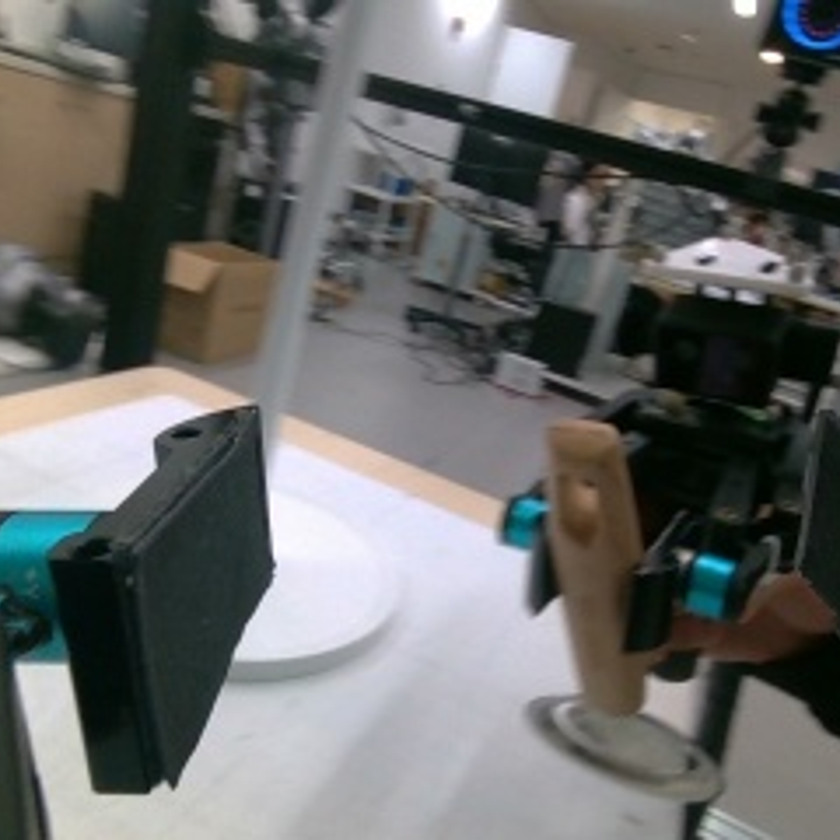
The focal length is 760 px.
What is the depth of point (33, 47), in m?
2.908
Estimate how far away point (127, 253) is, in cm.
134.6
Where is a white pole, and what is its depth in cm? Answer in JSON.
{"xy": [341, 78], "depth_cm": 36.9}
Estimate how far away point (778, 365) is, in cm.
24.6
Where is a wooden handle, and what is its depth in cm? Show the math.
Pixel: (589, 488)
Edges: (556, 571), (640, 563)
Size in pixels = √((640 − 556)² + (571 − 563)²) = 84 px
Physical size ≈ 2.0 cm
Depth = focal length × physical size / size in pixels = 760 × 2.0 / 84 = 18.1 cm
